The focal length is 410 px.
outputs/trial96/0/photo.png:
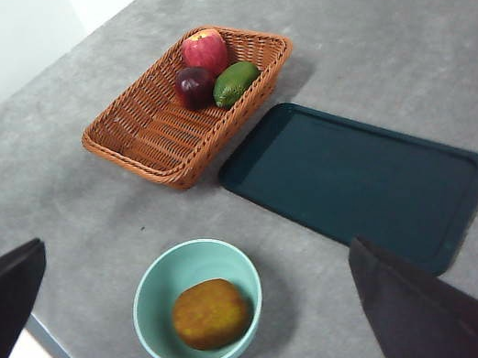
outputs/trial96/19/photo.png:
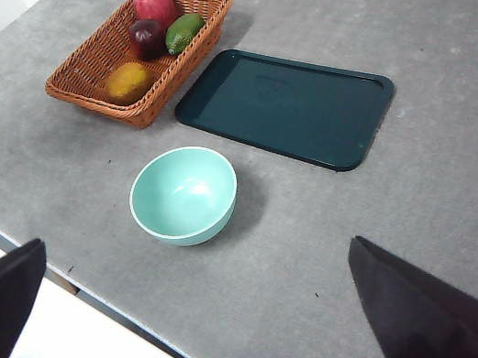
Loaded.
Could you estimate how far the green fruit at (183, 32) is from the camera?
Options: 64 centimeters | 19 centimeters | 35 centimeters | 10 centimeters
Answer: 64 centimeters
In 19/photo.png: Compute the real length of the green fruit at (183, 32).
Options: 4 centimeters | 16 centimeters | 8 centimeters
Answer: 8 centimeters
